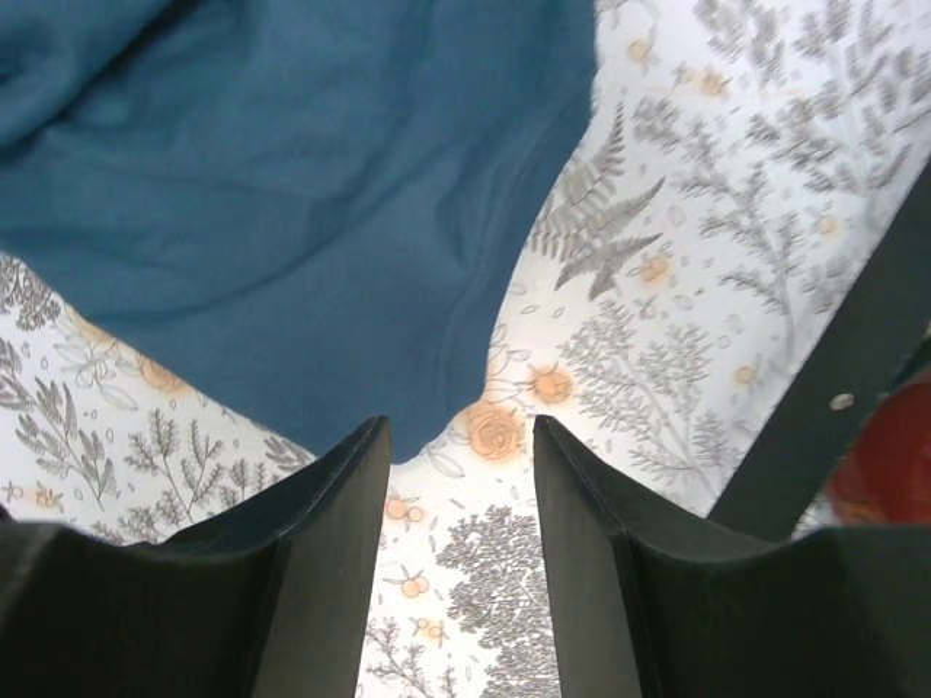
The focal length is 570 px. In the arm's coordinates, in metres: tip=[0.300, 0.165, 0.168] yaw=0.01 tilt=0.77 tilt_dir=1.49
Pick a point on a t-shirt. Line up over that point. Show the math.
T-shirt: at (285, 195)
Spot straight below the gripper: (442, 368)
Error right in the image ≈ -0.067 m
Error up in the image ≈ 0.078 m
Image right, in the arm's axes = (cos(yaw), sin(yaw)) = (cos(0.01), sin(0.01)) = (1.000, 0.010)
Image up, in the arm's axes = (-sin(yaw), cos(yaw)) = (-0.010, 1.000)
Move = error right · image right + error up · image up = -0.067 · (1.000, 0.010) + 0.078 · (-0.010, 1.000) = (-0.068, 0.077) m
Goal = tip + move = (0.300, 0.165) + (-0.068, 0.077) = (0.232, 0.242) m
Distance to move = √((-0.068)² + 0.077²) = 0.103 m
Lined up to begin with (within 0.02 m)? 0.103 ≥ 0.02, so no
